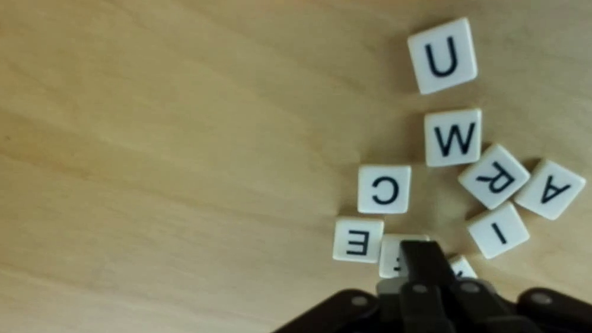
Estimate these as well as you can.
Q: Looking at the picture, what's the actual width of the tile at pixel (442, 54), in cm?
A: approximately 1.9 centimetres
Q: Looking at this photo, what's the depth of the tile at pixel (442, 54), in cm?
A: approximately 13.5 centimetres
